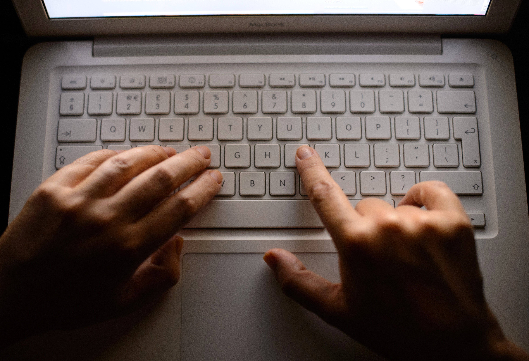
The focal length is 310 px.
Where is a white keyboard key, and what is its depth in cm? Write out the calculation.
Pixel: (456, 180)
Edges: (419, 173), (482, 185)
Apparent span = √((482 − 419)² + (185 − 173)²) = 64 px
Real span ≈ 4.1 cm
Distance = focal length × real span / apparent span = 310 × 4.1 / 64 = 19.9 cm
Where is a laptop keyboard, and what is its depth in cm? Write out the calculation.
Pixel: (286, 119)
Edges: (61, 113), (477, 141)
Apparent span = √((477 − 61)² + (141 − 113)²) = 417 px
Real span ≈ 27.1 cm
Distance = focal length × real span / apparent span = 310 × 27.1 / 417 = 20.1 cm
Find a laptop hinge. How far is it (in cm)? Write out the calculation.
Pixel: (267, 44)
Edges: (93, 49), (439, 44)
Apparent span = √((439 − 93)² + (49 − 44)²) = 346 px
Real span ≈ 23.7 cm
Distance = focal length × real span / apparent span = 310 × 23.7 / 346 = 21.2 cm
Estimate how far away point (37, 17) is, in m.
0.201
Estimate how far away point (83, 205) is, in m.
0.155
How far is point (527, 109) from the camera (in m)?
0.214
